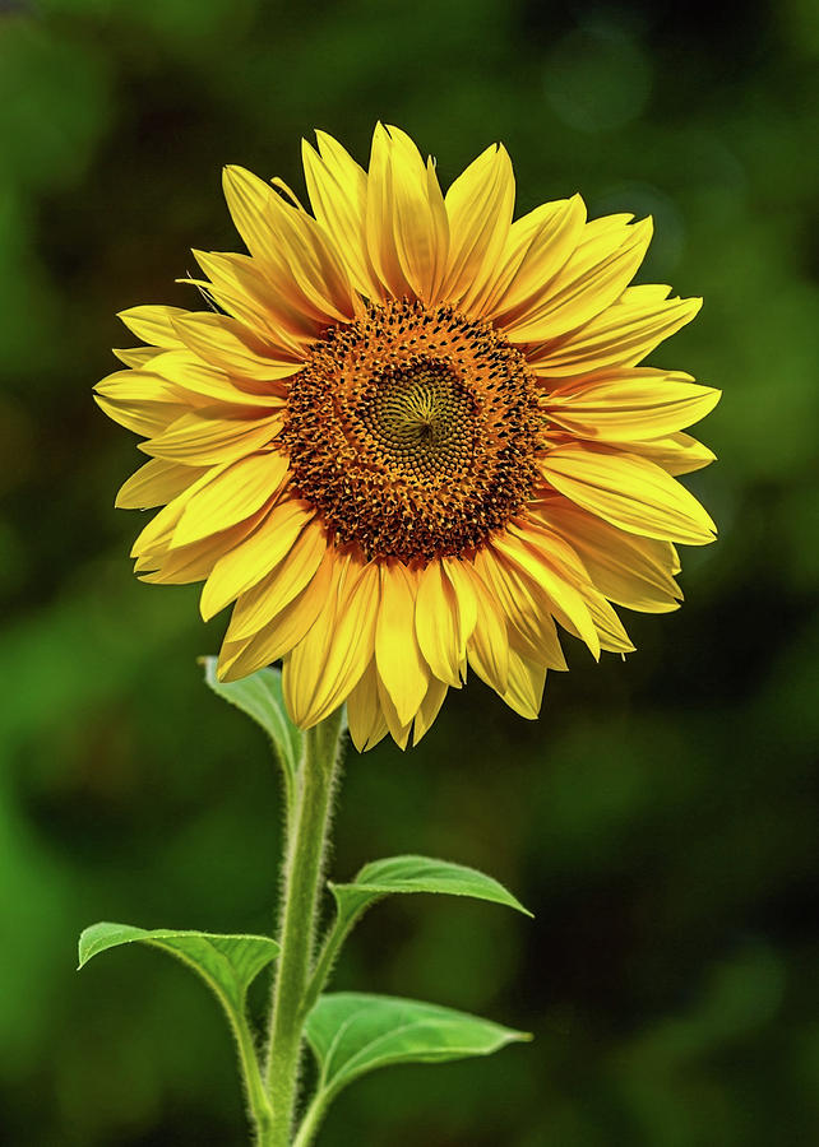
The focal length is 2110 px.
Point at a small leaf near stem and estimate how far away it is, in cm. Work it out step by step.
Pixel: (402, 883)
Edges: (325, 937), (473, 868)
Apparent size = √((473 − 325)² + (937 − 868)²) = 163 px
Physical size ≈ 4.1 cm
Distance from the camera = focal length × physical size ÷ apparent size = 2110 × 4.1 ÷ 163 = 53.1 cm
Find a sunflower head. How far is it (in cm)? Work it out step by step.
Pixel: (412, 436)
Edges: (101, 395), (708, 461)
Apparent size = √((708 − 101)² + (461 − 395)²) = 611 px
Physical size ≈ 14.3 cm
Distance from the camera = focal length × physical size ÷ apparent size = 2110 × 14.3 ÷ 611 = 49.4 cm
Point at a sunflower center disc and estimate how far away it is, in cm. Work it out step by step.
Pixel: (413, 432)
Edges: (339, 328), (485, 539)
Apparent size = √((485 − 339)² + (539 − 328)²) = 257 px
Physical size ≈ 6.1 cm
Distance from the camera = focal length × physical size ÷ apparent size = 2110 × 6.1 ÷ 257 = 50.1 cm
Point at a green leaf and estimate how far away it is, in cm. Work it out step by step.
Pixel: (392, 1035)
Edges: (308, 1038), (530, 1035)
Apparent size = √((530 − 308)² + (1038 − 1035)²) = 222 px
Physical size ≈ 6.1 cm
Distance from the camera = focal length × physical size ÷ apparent size = 2110 × 6.1 ÷ 222 = 58.0 cm
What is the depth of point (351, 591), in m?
0.50
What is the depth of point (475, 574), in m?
0.50
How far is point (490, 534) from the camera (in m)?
0.50
